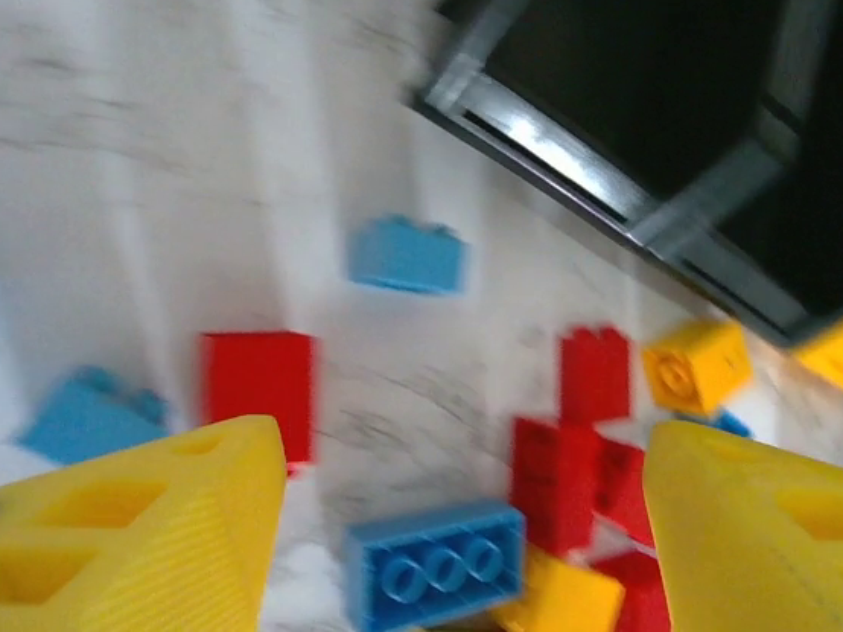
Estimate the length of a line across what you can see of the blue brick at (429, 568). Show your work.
Actual size ≈ 6.6 cm
Endpoints: (346, 585), (524, 550)
Apparent size = √((524 − 346)² + (585 − 550)²) = 181 px
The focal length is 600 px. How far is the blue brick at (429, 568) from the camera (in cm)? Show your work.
Distance = focal length × actual size ÷ apparent size = 600 × 6.6 ÷ 181 = 21.9 cm
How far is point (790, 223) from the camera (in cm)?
32.9
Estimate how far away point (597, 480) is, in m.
0.234
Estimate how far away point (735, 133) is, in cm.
22.5
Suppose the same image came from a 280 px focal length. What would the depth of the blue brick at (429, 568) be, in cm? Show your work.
Distance = focal length × actual size ÷ apparent size = 280 × 6.6 ÷ 181 = 10.2 cm
